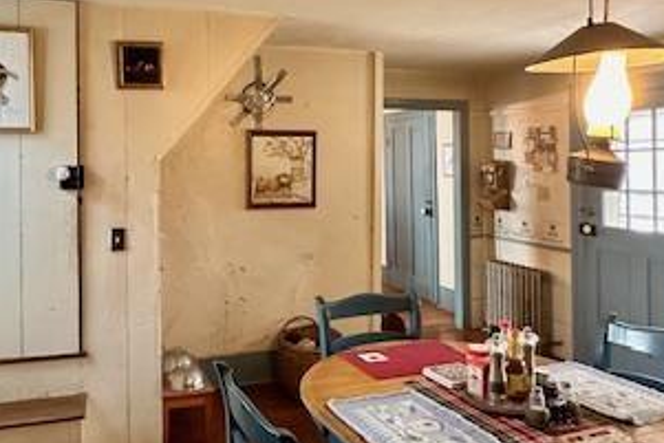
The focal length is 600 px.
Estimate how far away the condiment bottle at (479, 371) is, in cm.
174.5
